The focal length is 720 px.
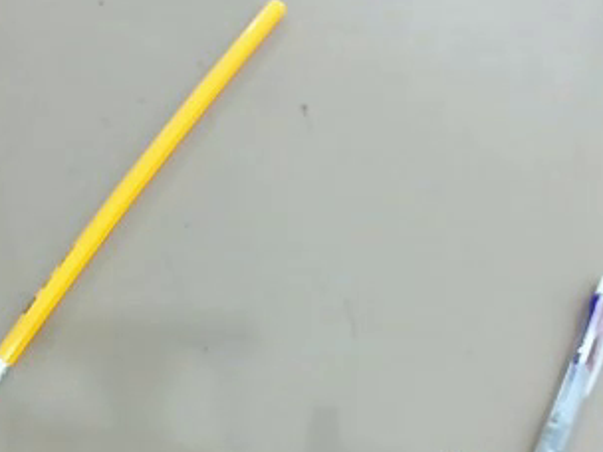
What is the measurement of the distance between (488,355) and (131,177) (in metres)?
0.148

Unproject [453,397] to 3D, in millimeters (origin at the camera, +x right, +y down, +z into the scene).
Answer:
(58, 63, 261)

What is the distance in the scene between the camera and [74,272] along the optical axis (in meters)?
0.232

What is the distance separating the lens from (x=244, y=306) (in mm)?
249

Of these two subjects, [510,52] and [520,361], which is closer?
[520,361]

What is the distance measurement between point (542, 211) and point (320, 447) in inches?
5.22

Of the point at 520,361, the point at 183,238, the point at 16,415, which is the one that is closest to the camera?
the point at 16,415

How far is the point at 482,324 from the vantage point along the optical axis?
0.886ft

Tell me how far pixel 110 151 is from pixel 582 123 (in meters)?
0.200

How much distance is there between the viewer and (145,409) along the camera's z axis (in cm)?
23.3

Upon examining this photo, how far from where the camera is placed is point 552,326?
27.7 cm

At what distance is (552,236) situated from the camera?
286 millimetres

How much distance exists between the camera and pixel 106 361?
9.19 inches

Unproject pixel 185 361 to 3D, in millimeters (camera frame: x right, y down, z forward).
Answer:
(-39, 46, 240)

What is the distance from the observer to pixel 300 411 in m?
0.246

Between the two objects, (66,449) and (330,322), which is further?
(330,322)

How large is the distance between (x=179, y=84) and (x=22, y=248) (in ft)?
0.272

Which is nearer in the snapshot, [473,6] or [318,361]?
[318,361]

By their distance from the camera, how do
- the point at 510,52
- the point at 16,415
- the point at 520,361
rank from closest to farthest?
the point at 16,415 → the point at 520,361 → the point at 510,52

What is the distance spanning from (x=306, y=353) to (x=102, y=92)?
0.394ft

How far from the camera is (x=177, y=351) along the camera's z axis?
240 millimetres

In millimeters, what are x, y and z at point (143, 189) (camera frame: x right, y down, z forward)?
(-55, -13, 248)

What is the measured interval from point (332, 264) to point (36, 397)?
0.374 feet
